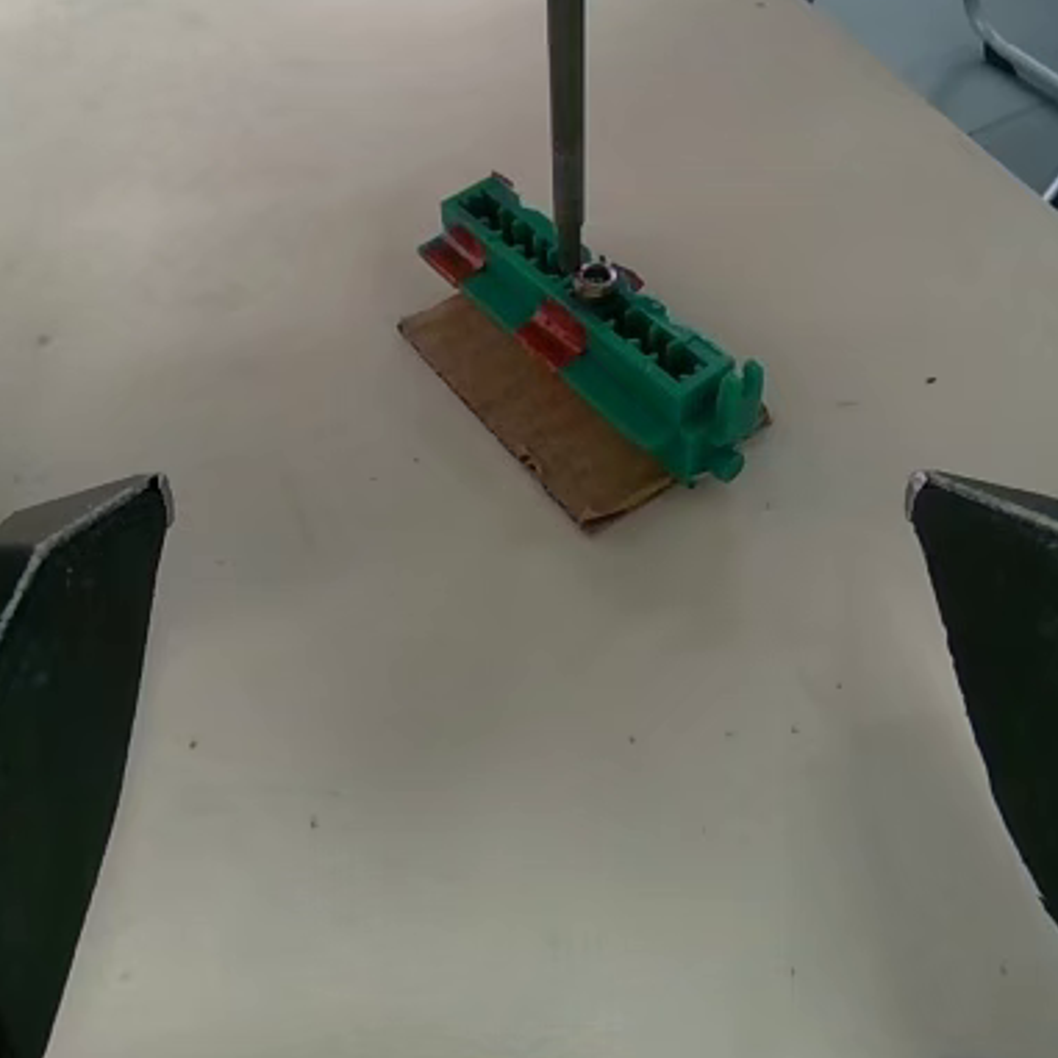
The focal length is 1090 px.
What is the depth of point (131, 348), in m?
0.14
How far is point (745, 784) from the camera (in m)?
0.10
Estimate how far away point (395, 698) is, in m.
0.11
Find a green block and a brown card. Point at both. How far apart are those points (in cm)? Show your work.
Green block: pixel (676, 395), depth ≈ 11.6 cm
Brown card: pixel (598, 473), depth ≈ 12.1 cm
Gap in the image plane ≈ 1.1 cm
Depth gap = 12.1 - 11.6 = 0.5 cm
Distance = sqrt(gap in the image plane^2 + depth gap^2) = sqrt(1.1^2 + 0.5^2) = 1.2 cm
